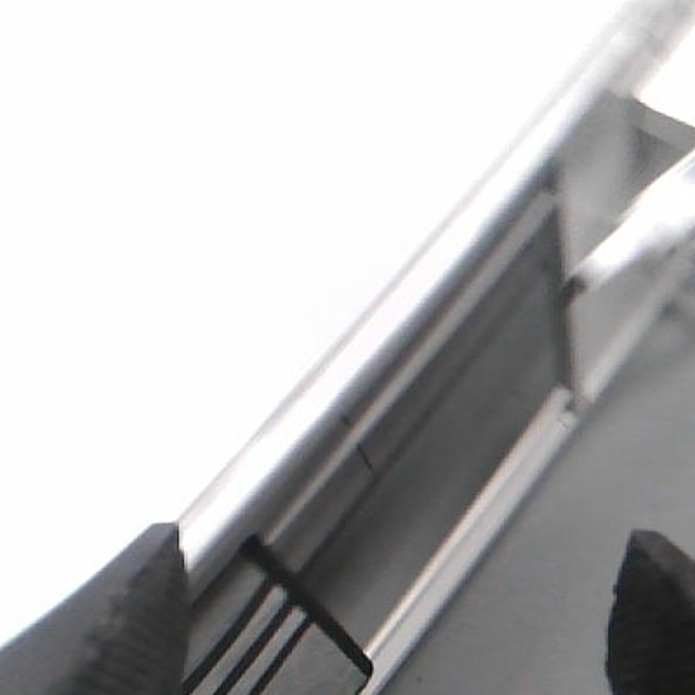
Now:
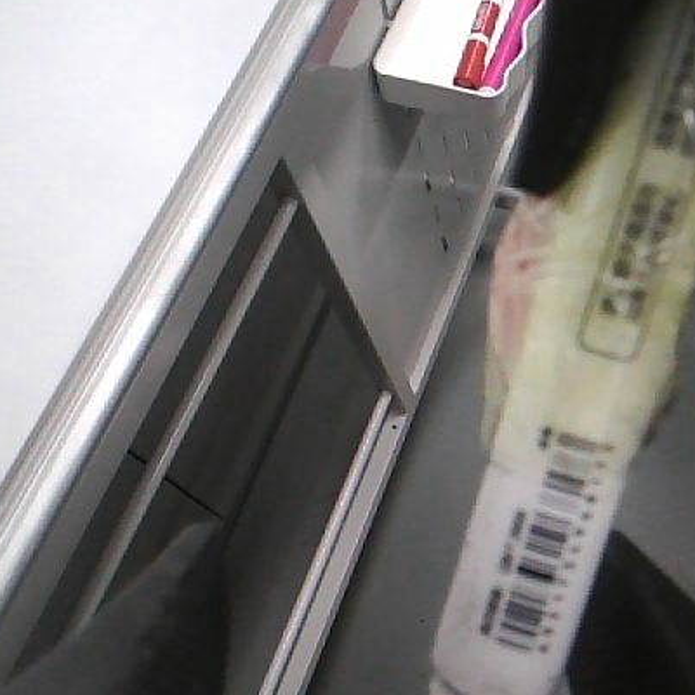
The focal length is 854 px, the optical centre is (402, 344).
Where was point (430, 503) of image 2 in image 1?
[555, 516]
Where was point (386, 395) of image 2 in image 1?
[562, 388]
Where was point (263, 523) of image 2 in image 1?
[399, 491]
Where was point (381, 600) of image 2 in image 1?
[489, 589]
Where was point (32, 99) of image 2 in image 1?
[432, 60]
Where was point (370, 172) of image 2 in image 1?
[613, 187]
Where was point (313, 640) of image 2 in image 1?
[451, 576]
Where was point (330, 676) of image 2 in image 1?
[428, 643]
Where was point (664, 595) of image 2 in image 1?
on the gripper
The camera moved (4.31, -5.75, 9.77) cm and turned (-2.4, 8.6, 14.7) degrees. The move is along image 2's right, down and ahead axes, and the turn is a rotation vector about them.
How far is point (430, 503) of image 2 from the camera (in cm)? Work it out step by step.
In image 1: (555, 516)
Lens distortion: small
With the camera's turn undone = (555, 516) rotated by (2.4, -8.6, -14.7) degrees = (459, 449)
Disparity in y = 449 - 503 = -54 px
Pixels from centre = 449 - 344 = 105 px
Depth = (focal length * move down - pixels from centre * move ahead) / disparity = (854 * (-5.75) - 105 * 9.77) / (-54) = (-4910.5 - 1025.85) / (-54) = -5936.35 / (-54) = 109.9 cm
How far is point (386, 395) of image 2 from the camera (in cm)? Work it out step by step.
In image 1: (562, 388)
Lens distortion: small
With the camera's turn undone = (562, 388) rotated by (2.4, -8.6, -14.7) degrees = (435, 327)
Disparity in y = 327 - 395 = -68 px
Pixels from centre = 327 - 344 = -17 px
Depth = (focal length * move down - pixels from centre * move ahead) / disparity = (854 * (-5.75) - (-17) * 9.77) / (-68) = (-4910.5 - (-166.09)) / (-68) = -4744.41 / (-68) = 69.8 cm
